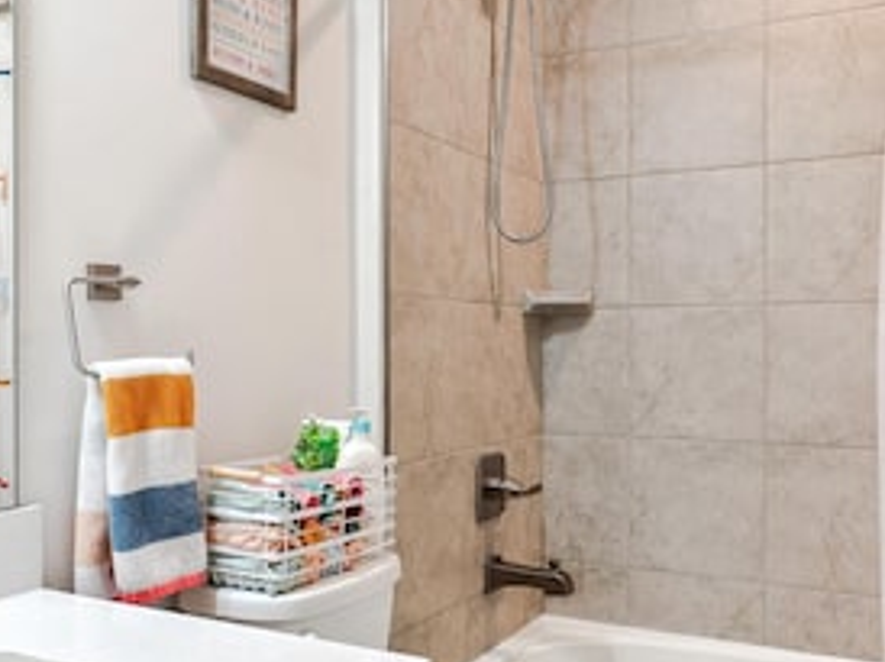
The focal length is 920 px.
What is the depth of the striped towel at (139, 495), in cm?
120.1
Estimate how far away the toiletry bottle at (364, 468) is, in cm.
146.0
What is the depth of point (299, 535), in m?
1.32
